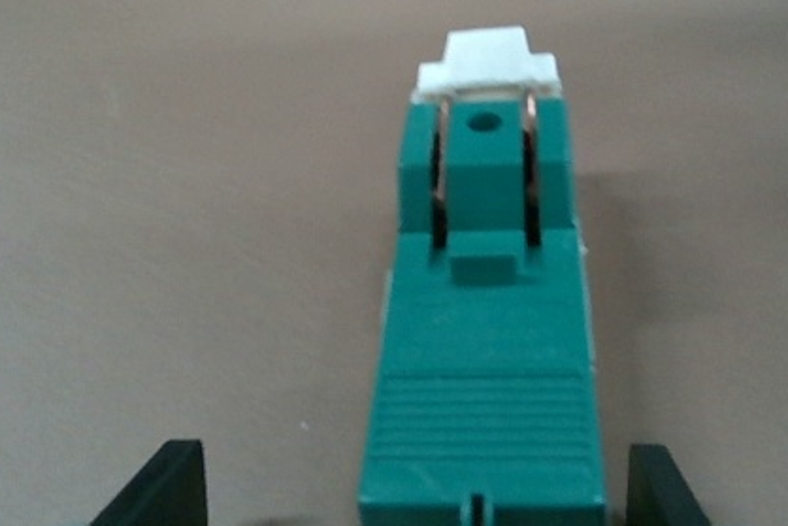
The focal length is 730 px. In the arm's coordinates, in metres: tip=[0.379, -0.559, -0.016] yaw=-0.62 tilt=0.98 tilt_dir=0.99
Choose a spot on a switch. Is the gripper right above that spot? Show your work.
Switch: at (487, 372)
Where the gripper would land: (416, 486)
Gap right in the image ≈ 0.018 m
Gap up in the image ≈ 0.004 m
Image right, in the arm's axes = (cos(yaw), sin(yaw)) = (cos(-0.62), sin(-0.62)) = (0.814, -0.581)
Image up, in the arm's axes = (-sin(yaw), cos(yaw)) = (0.581, 0.814)
Move = gap right × image right + gap up × image up = 0.018 × (0.814, -0.581) + 0.004 × (0.581, 0.814) = (0.017, -0.007) m
Goal = tip + move = (0.379, -0.559) + (0.017, -0.007) = (0.396, -0.566) m
Distance to move = √(0.017² + (-0.007)²) = 0.018 m
Lined up (within 0.02 m)? 0.018 < 0.02, so yes
